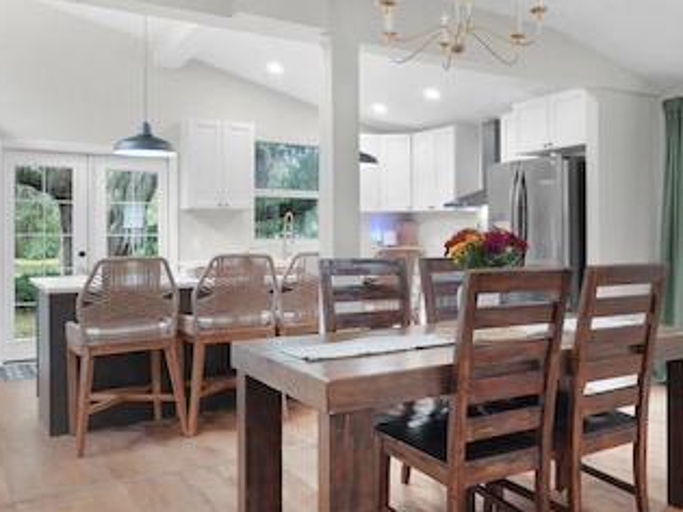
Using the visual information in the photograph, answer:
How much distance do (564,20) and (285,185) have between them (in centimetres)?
400

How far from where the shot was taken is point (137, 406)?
15.0 ft

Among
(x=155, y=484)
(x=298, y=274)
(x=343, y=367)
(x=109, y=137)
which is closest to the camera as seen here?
(x=343, y=367)

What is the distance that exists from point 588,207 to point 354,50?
7.25 ft

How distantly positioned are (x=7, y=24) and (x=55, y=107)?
0.77 metres

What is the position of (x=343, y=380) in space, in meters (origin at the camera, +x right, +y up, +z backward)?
(0.01, -0.36, -2.09)

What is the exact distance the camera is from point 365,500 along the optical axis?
84.5 inches

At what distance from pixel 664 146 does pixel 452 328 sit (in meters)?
3.17

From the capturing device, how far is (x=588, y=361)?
8.06 feet

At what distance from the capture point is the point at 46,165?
22.6 ft

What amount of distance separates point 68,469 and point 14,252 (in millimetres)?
3583

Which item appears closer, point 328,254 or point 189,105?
point 328,254

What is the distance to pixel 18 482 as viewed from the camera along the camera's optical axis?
3596mm

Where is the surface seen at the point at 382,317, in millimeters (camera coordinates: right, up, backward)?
(203, -287, -3314)

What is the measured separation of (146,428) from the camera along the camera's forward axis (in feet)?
14.6

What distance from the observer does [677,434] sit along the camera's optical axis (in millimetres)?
2866

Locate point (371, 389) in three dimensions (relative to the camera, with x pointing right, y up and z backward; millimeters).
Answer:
(98, -398, -2130)

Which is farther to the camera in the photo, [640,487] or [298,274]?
[298,274]

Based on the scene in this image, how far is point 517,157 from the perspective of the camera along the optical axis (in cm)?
600

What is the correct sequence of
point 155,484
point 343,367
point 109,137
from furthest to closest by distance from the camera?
point 109,137
point 155,484
point 343,367

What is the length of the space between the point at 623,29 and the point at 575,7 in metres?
0.44

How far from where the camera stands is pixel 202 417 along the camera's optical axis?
15.2ft

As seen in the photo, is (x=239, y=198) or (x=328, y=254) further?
(x=239, y=198)
